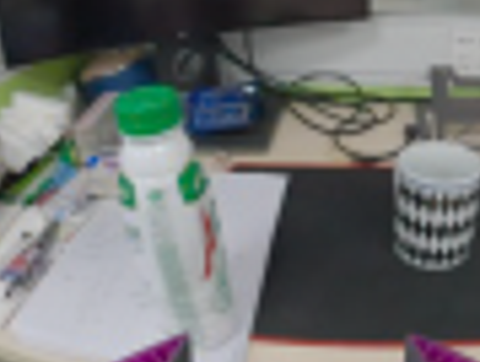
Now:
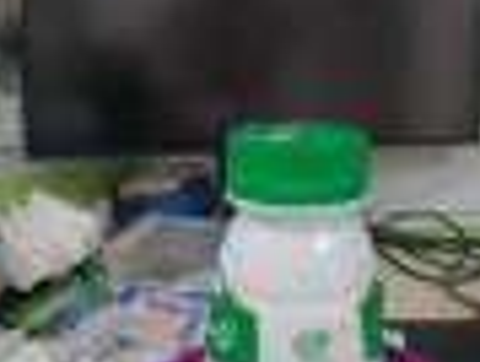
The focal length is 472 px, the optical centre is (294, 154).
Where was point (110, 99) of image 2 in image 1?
[66, 13]
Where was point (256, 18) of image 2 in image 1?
out of view
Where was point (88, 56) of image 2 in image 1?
out of view
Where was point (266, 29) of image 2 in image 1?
out of view
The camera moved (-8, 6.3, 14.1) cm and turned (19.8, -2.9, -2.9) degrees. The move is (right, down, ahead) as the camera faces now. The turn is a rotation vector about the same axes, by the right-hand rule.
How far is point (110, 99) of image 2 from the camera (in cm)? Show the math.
In image 1: (66, 13)
Lens distortion: too large to triangulate
Depth ≈ 51.0 cm
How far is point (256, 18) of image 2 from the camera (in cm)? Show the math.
In image 1: out of view, so can't triangulate
Depth ≈ 51.5 cm
